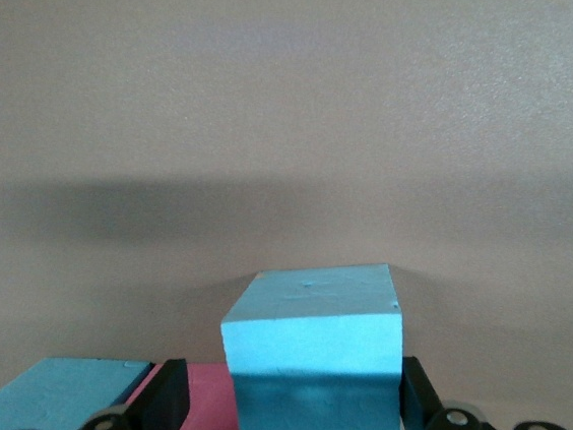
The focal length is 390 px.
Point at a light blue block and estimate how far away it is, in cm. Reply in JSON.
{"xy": [313, 336], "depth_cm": 13.2}
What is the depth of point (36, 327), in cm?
20.8
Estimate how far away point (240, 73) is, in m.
0.17
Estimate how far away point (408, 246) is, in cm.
18.3
